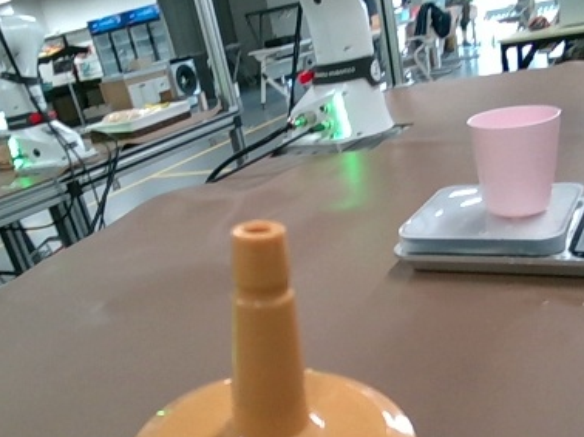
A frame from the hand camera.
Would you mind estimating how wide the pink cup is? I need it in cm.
6.4

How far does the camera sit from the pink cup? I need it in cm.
48.0

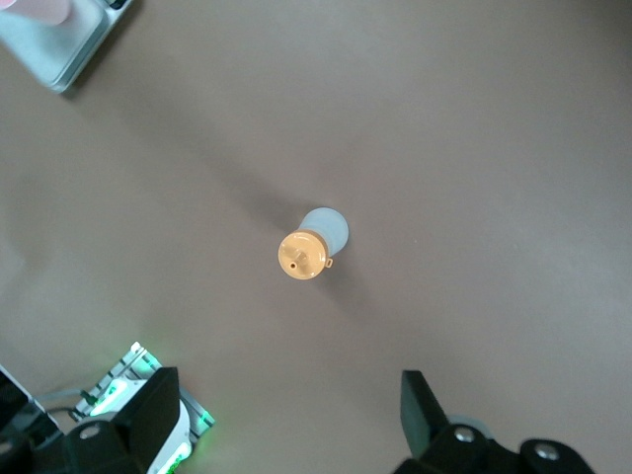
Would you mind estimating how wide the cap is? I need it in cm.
5.5

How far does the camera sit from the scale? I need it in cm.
54.5

